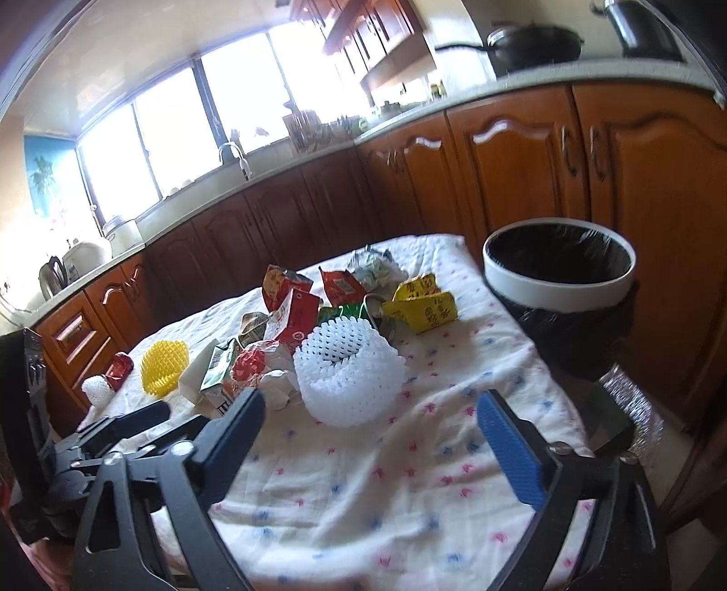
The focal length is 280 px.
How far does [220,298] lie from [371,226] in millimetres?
1020

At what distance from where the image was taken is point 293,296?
0.261 metres

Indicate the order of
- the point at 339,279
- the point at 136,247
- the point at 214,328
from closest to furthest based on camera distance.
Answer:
the point at 339,279 → the point at 214,328 → the point at 136,247

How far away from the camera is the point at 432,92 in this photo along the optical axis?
121.6 cm

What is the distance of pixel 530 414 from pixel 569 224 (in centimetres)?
30.5

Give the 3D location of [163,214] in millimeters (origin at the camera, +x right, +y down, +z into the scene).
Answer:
(-1594, -755, 1637)

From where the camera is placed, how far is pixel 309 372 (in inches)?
7.34

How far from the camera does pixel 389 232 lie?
5.373ft

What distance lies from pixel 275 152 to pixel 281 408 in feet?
6.465

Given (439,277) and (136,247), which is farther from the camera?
(136,247)

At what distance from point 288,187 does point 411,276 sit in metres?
1.325

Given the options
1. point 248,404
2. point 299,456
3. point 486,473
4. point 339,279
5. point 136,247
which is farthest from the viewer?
point 136,247

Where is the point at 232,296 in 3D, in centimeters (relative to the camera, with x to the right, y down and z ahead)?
(-82.1, -9.2, 153.8)

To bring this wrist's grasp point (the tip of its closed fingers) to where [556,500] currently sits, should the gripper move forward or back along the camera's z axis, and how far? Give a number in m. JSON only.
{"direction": "back", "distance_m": 0.085}

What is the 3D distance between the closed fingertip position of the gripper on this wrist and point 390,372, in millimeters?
68

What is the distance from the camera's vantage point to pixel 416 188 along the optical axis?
1.093m

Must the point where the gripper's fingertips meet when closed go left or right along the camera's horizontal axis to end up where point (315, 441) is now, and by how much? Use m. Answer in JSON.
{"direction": "left", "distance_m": 0.043}

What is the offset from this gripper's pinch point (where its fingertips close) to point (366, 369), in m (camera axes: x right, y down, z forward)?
(-0.003, 0.001, 0.053)

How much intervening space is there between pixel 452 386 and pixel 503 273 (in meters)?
0.129

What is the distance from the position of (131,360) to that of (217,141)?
197.2 cm

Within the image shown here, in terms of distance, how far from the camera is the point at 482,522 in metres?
0.110

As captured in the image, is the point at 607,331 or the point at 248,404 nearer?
the point at 248,404

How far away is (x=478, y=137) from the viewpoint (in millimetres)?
622

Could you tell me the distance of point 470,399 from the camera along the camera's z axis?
176 millimetres

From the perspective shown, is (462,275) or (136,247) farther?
(136,247)

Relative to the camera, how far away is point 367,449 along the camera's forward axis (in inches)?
6.95

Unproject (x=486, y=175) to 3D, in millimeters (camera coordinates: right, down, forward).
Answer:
(336, -392, 684)
